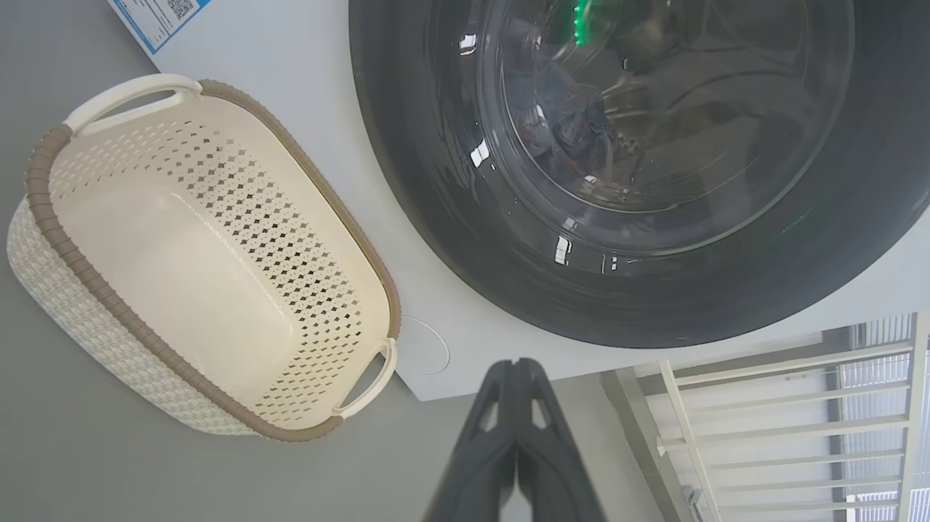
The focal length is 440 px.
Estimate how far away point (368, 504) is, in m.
0.552
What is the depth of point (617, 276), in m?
0.429
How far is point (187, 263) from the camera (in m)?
0.425
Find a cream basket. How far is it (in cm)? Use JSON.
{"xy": [192, 255], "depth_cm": 43.1}
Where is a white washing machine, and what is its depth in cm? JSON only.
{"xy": [683, 173], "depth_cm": 40.9}
